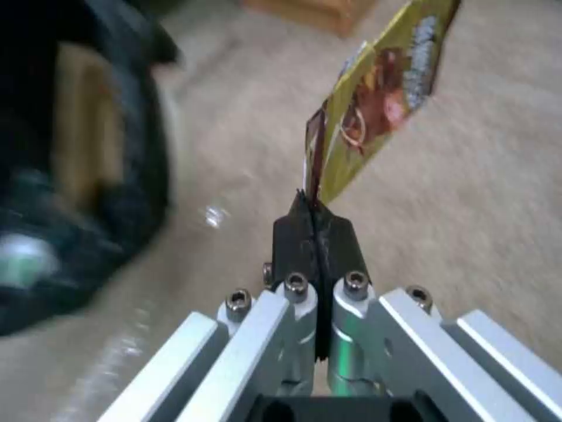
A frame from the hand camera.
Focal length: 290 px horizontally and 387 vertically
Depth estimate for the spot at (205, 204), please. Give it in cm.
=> 57.0 centimeters
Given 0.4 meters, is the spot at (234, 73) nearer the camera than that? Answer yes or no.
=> No
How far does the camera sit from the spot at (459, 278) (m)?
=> 0.430 meters
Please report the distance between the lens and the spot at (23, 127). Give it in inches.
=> 12.2 inches
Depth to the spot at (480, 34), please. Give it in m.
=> 0.755 meters
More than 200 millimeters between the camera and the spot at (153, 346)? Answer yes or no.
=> Yes
